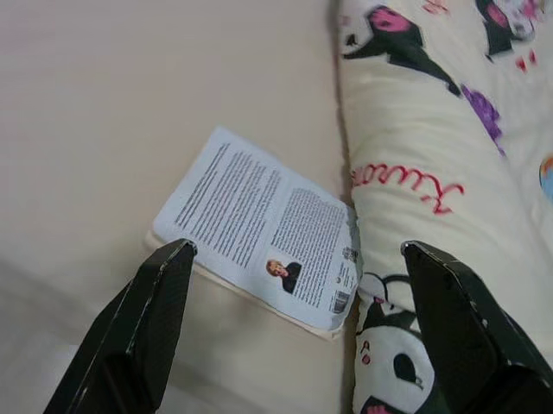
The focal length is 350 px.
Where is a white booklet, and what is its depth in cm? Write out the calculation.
Position in the image: (260, 228)
Endpoints: (179, 183), (358, 279)
Span in the image = sqrt((358 - 179)^2 + (279 - 183)^2) = 203 px
True span: about 17.4 cm
Depth = focal length * true span / span in the image = 350 * 17.4 / 203 = 30.0 cm
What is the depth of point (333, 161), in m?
0.367
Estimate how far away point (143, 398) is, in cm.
7.3
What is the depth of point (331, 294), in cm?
29.4
